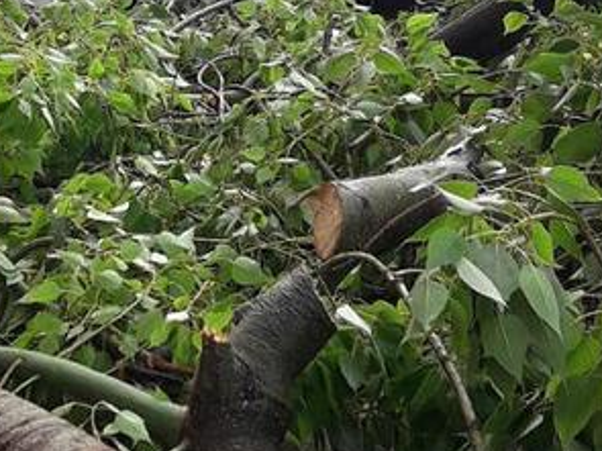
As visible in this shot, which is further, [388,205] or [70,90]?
[70,90]

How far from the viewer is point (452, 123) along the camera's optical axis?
13.9ft

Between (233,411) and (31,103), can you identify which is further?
(31,103)

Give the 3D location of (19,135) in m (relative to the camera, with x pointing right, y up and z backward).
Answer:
(-0.68, 0.22, -4.57)

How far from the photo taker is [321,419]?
2.96 meters

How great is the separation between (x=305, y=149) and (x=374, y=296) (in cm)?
118

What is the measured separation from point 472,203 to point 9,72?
237 cm

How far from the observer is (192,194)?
4.19 m

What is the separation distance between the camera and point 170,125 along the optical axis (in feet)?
16.5

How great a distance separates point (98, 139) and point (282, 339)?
226 centimetres

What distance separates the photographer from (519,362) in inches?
94.6

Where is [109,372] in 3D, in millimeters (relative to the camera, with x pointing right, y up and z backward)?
(-374, -287, -3704)

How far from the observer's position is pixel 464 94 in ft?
14.7

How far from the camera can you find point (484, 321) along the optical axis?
2443 mm

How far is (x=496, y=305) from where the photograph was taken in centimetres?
244

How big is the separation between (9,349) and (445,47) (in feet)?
4.80

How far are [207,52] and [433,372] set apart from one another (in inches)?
123

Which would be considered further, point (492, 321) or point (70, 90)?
point (70, 90)

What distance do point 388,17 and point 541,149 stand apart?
6.37 metres

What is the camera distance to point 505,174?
3.38m

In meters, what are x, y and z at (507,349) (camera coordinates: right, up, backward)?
(0.26, -0.16, -2.41)
